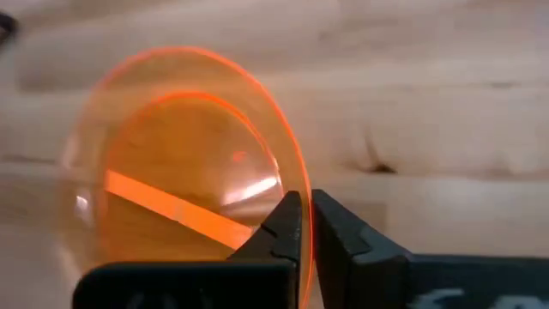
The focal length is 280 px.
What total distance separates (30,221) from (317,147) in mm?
210

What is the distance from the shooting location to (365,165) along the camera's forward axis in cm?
12.2

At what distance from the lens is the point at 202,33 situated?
15.0 centimetres

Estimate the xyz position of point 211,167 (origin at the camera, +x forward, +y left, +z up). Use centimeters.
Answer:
(14.2, 3.5, -0.6)

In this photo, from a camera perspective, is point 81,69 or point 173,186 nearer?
point 173,186

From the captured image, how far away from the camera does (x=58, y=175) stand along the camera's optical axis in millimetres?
184

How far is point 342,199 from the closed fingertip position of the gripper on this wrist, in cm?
2.3

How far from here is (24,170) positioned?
0.647ft

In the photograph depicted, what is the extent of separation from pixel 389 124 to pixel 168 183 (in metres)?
0.116

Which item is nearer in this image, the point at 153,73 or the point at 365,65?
the point at 365,65

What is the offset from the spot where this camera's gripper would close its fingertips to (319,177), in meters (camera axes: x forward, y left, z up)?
(0.019, -0.008, 0.008)

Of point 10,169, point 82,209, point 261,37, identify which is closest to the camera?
point 261,37

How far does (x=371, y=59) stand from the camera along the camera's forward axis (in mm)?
121

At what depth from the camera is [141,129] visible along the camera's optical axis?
0.158 m

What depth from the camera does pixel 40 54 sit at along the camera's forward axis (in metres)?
0.193

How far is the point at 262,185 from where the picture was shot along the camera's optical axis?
132 mm

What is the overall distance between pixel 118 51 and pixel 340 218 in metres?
0.168

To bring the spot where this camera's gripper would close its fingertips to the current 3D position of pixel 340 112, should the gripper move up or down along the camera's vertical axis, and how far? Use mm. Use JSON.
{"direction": "up", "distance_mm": 38}

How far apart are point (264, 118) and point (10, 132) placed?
0.204 metres

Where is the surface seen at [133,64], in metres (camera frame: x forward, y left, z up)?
(0.163, 0.086, 0.053)

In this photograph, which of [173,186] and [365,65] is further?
[173,186]

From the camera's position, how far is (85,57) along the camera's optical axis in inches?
7.02

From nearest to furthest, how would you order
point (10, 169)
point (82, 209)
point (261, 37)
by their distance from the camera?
point (261, 37) < point (82, 209) < point (10, 169)

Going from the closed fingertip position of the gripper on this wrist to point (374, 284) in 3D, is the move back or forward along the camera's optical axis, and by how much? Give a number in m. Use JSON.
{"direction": "back", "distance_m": 0.060}

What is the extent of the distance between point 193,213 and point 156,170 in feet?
0.109

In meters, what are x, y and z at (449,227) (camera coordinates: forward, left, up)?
(0.111, -0.069, -0.029)

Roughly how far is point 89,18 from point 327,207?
0.196 metres
